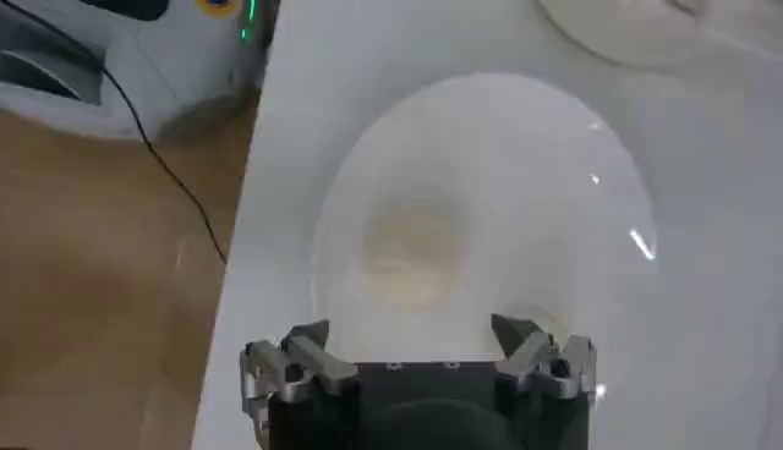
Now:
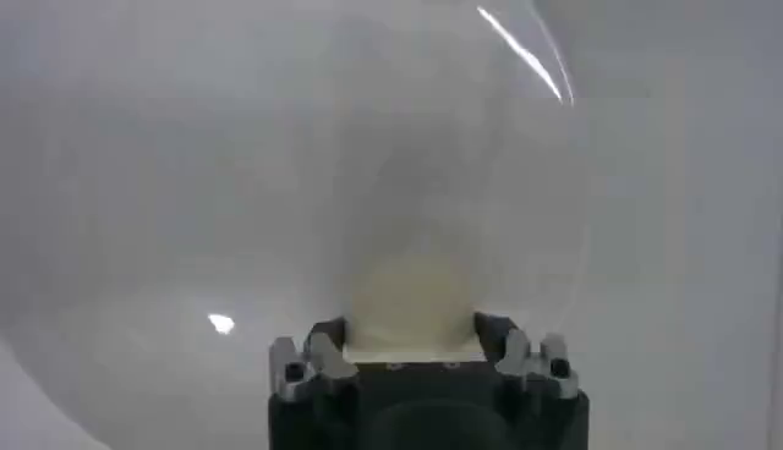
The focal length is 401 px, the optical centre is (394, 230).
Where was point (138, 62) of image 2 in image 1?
[407, 174]
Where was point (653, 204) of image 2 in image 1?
[690, 306]
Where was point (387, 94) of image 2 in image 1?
[537, 210]
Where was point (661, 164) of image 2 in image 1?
[699, 279]
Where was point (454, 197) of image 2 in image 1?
[564, 280]
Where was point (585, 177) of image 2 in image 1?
[650, 282]
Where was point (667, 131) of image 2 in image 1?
[707, 257]
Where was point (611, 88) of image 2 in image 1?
[673, 223]
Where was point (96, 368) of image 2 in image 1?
[350, 351]
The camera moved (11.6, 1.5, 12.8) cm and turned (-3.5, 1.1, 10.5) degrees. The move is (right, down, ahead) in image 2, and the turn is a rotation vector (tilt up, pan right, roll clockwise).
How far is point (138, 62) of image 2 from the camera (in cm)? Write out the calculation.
Match in image 1: (407, 174)
Lens distortion: small
Without the rotation = (407, 174) rotated by (3.5, -1.1, -10.5) degrees = (387, 148)
Disparity in x = 387 - 138 = 249 px
Pixels from centre = 387 - 394 = -7 px
Depth = (focal length * move right - pixels from centre * move ahead) / disparity = (401 * 11.6 - (-7) * 12.8) / 249 = (4651.6 - (-89.6)) / 249 = 4741.2 / 249 = 19.0 cm
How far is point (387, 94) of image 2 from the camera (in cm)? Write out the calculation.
Match in image 1: (537, 210)
Lens distortion: small
Without the rotation = (537, 210) rotated by (3.5, -1.1, -10.5) degrees = (521, 161)
Disparity in x = 521 - 387 = 134 px
Pixels from centre = 521 - 394 = 127 px
Depth = (focal length * move right - pixels from centre * move ahead) / disparity = (401 * 11.6 - 127 * 12.8) / 134 = (4651.6 - 1625.6) / 134 = 3026 / 134 = 22.6 cm
